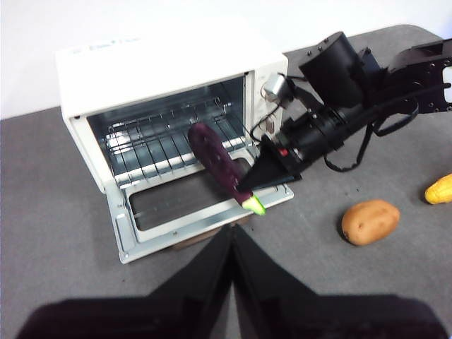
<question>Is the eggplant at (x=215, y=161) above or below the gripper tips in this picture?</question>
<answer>Above.</answer>
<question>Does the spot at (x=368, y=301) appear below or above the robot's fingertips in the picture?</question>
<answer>Below.</answer>
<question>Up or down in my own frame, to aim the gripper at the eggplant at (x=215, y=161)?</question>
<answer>Down.</answer>
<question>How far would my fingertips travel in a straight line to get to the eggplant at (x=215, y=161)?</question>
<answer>386 millimetres.</answer>
